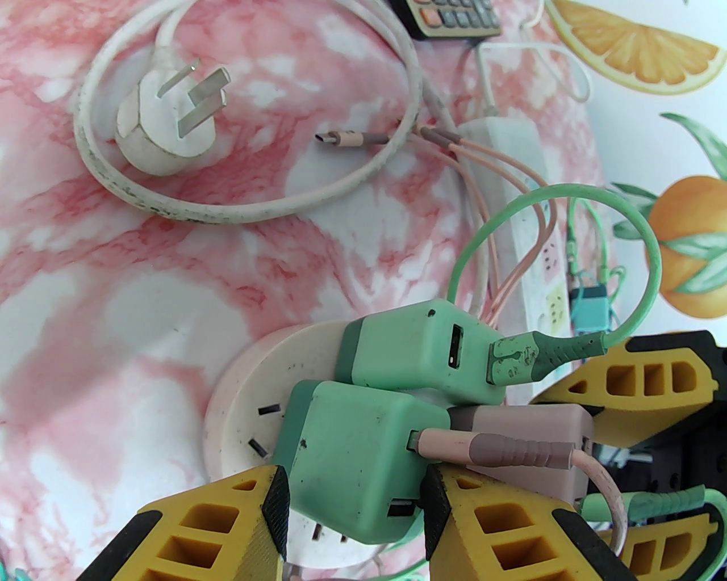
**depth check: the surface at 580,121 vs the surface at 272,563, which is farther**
The surface at 580,121 is more distant.

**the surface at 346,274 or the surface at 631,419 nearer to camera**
It's the surface at 631,419.

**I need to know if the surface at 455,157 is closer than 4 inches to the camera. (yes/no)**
no

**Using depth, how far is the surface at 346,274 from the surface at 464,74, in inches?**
7.3 inches or so.

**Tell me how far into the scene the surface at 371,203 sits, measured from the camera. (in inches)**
I'd estimate 7.2 inches.

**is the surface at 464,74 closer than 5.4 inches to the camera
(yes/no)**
no

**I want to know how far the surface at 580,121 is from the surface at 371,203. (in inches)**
I get 17.9 inches.

